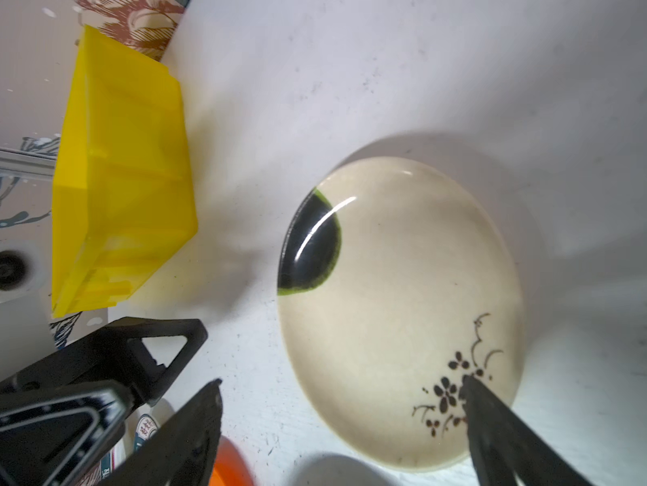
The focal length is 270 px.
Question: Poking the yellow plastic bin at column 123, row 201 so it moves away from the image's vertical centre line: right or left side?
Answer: right

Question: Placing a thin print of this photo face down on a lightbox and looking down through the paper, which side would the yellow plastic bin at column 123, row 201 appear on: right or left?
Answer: right

